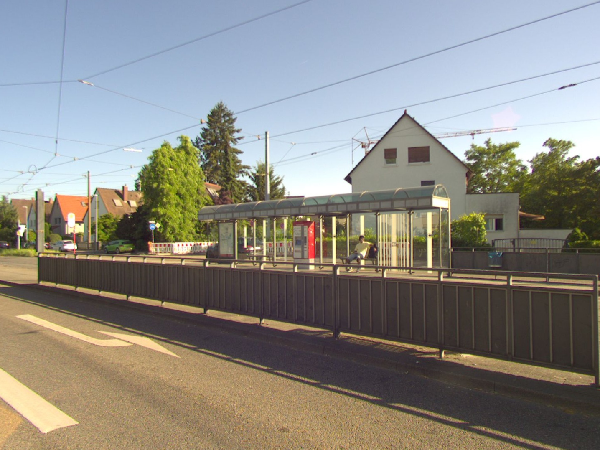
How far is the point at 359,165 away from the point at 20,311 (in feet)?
98.6

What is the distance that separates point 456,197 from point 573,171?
61.3 ft

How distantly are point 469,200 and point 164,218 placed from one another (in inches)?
1196

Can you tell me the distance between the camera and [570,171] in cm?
3829

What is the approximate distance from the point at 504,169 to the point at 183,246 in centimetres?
3927

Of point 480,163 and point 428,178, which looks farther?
point 480,163

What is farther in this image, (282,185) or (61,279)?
(282,185)

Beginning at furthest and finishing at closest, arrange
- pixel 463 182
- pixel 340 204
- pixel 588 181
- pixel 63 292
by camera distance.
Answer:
pixel 588 181 > pixel 463 182 > pixel 340 204 > pixel 63 292

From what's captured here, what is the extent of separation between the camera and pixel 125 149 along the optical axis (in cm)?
3466

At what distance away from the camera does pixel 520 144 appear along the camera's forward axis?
5183cm

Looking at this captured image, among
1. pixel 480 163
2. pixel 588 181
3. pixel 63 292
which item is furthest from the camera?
pixel 480 163

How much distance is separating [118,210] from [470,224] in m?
61.0

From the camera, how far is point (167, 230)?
143ft

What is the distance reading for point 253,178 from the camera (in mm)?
65641

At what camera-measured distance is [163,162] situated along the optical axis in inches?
1728

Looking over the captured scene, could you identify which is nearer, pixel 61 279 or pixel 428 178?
pixel 61 279

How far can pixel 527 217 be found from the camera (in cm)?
3670

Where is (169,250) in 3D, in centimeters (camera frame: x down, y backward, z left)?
(262, -4377, 1366)

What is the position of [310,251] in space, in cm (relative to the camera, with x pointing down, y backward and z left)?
(106, -1744, -44)

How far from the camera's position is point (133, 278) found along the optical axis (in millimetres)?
8974

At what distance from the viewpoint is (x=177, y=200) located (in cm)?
4321

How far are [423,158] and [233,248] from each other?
20037mm

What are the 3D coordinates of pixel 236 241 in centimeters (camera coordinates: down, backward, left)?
(80, -2118, 325)
